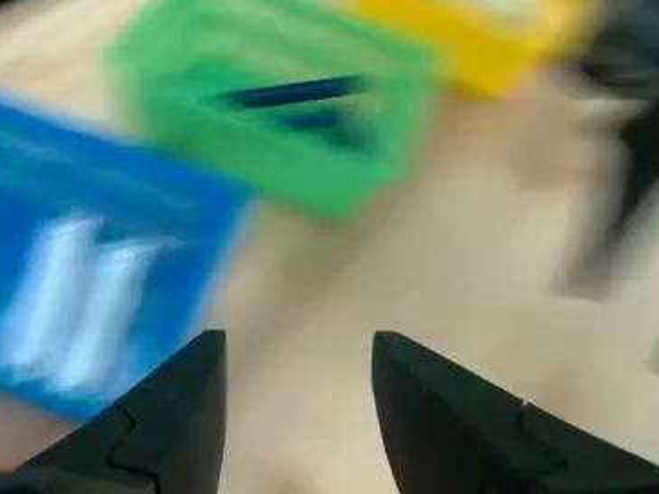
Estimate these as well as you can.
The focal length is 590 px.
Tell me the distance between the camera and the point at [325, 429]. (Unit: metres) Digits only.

0.260

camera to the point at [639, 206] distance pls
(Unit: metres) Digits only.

0.244

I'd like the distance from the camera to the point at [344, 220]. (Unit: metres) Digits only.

0.326

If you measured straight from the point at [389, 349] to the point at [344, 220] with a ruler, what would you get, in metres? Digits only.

0.231

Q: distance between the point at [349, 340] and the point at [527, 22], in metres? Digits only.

0.266

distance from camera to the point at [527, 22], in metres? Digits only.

0.419

